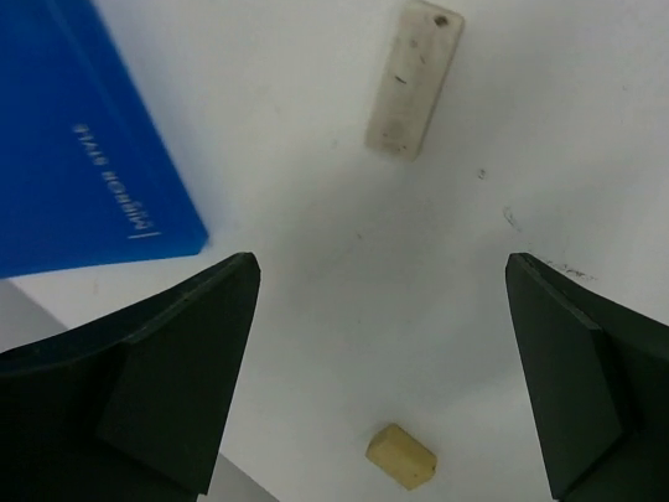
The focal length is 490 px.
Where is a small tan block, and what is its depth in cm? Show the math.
Position in the image: (394, 451)
Edges: (376, 436), (429, 478)
Apparent size = √((429 − 376)² + (478 − 436)²) = 68 px
True size ≈ 3.5 cm
Distance = focal length × true size / apparent size = 490 × 3.5 / 68 = 25.2 cm
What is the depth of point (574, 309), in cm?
9.6
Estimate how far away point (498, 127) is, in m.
0.17
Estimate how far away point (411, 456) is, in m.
0.25
